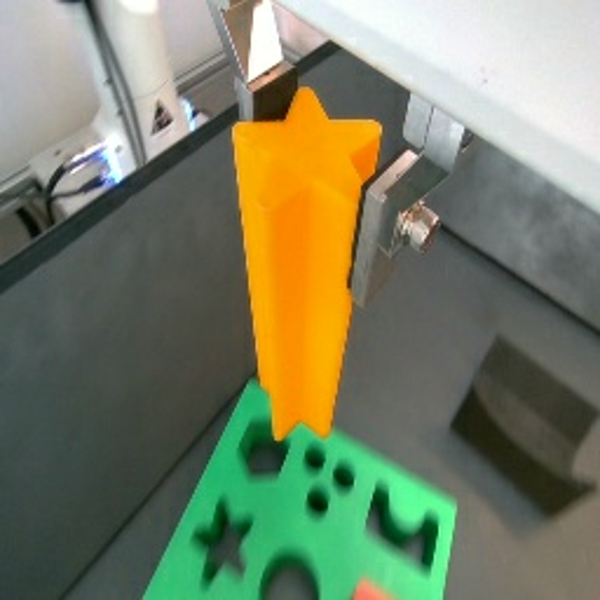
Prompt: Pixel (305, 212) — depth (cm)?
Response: ~12.8 centimeters

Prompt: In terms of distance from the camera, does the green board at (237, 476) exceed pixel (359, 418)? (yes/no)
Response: no

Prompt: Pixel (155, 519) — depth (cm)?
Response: ~39.1 centimeters

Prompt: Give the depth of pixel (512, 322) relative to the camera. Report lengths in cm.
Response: ~50.6 centimeters

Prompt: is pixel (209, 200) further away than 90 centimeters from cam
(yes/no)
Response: no

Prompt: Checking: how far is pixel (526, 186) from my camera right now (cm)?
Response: ~53.0 centimeters

